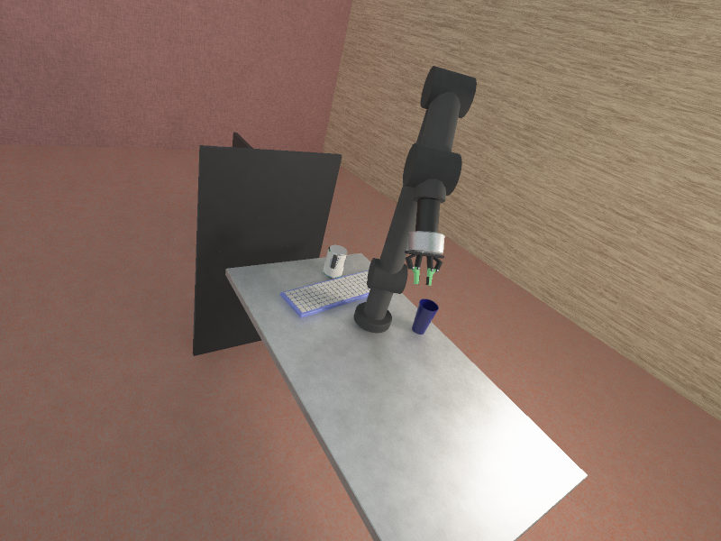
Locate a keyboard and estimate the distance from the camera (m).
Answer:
(327, 294), 1.362 m

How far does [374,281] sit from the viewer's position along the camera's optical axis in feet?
3.876

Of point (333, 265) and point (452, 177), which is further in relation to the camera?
point (333, 265)

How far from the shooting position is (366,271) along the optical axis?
1553 millimetres

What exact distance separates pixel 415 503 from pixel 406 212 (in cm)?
70.7

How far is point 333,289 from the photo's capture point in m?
1.394

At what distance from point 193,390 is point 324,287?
89.8 cm

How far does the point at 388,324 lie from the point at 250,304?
0.449 m

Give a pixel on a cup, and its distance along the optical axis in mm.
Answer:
(424, 316), 1281 mm

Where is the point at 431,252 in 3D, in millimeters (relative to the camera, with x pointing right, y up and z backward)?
(158, 39, -869)

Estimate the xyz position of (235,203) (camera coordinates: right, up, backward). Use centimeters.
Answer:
(-51.4, 27.7, -160.8)

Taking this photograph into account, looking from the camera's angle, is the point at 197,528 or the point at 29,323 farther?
the point at 29,323

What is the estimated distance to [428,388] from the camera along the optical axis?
1.130 metres

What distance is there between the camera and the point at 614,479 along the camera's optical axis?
1.963 meters

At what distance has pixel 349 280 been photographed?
1468 mm

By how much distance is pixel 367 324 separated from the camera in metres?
1.258

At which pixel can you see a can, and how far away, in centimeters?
(334, 261), 144.1 centimeters

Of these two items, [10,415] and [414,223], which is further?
[10,415]

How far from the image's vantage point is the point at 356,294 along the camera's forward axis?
4.610 feet

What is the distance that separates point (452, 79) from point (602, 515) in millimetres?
1989
